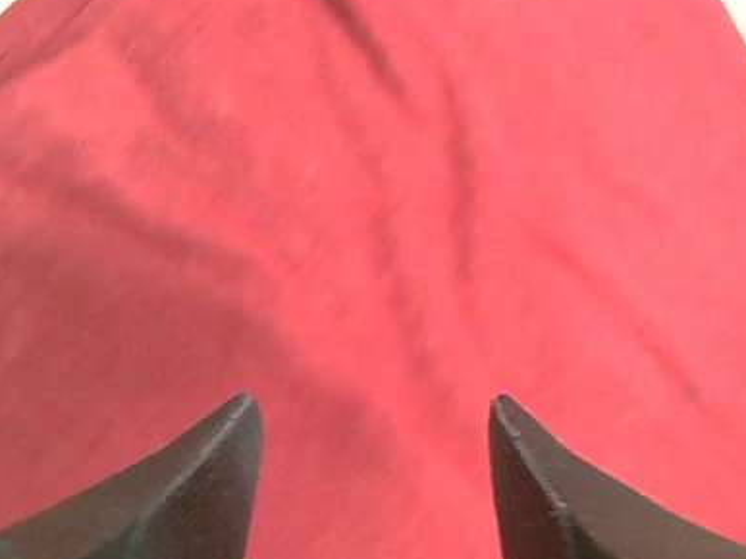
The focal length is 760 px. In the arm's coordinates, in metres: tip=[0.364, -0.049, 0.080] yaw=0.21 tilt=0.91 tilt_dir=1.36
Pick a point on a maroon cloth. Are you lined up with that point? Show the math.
Maroon cloth: at (373, 137)
Spot straight below the gripper: (271, 374)
Gap right in the picture: about 0.030 m
Gap up in the picture: about 0.065 m
Picture right, in the arm's axes = (cos(yaw), sin(yaw)) = (cos(0.21), sin(0.21)) = (0.978, 0.208)
Picture up, in the arm's axes = (-sin(yaw), cos(yaw)) = (-0.208, 0.978)
Move = gap right * picture right + gap up * picture up = 0.030 * (0.978, 0.208) + 0.065 * (-0.208, 0.978) = (0.016, 0.070) m
Goal = tip + move = (0.364, -0.049) + (0.016, 0.070) = (0.380, 0.021) m
Length of the move = sqrt(0.016^2 + 0.070^2) = 0.072 m
Lined up (within 0.02 m)? 0.072 >= 0.02, so no
